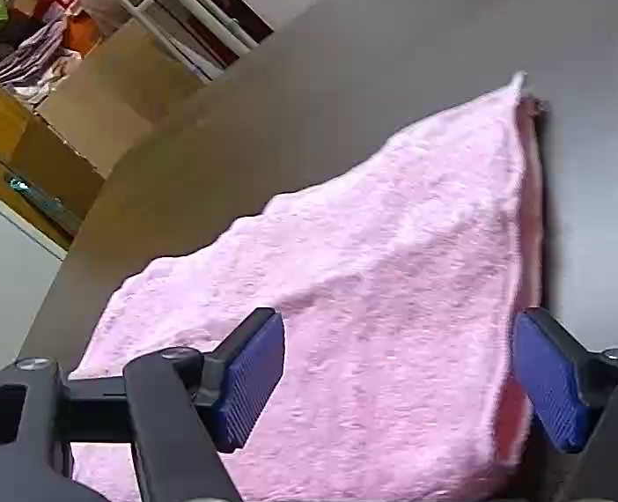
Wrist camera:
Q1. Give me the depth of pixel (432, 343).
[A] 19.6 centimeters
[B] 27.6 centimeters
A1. A

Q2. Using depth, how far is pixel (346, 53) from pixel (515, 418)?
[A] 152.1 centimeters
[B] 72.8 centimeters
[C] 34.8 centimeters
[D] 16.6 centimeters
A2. C

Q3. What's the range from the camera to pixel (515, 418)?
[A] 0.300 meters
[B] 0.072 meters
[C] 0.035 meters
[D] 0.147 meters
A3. D

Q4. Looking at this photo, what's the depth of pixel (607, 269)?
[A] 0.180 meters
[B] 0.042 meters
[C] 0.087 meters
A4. A

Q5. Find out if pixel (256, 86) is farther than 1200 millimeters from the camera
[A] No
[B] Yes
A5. A

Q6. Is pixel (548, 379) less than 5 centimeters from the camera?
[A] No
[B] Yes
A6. A

